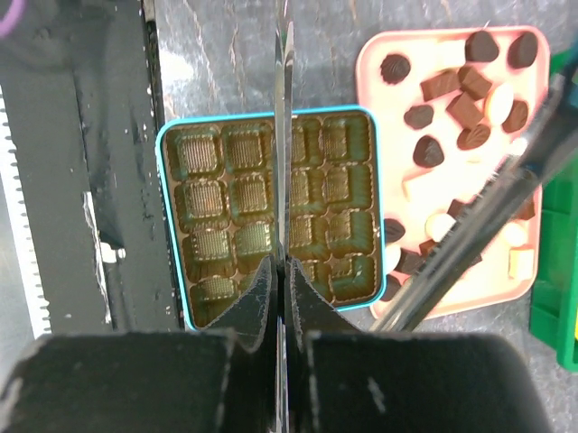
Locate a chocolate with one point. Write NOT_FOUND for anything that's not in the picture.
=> (466, 108)
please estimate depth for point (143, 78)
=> Estimated at 12.0 inches.
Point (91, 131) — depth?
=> Approximately 11.9 inches.
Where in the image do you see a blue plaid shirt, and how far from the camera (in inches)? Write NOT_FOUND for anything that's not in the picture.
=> NOT_FOUND
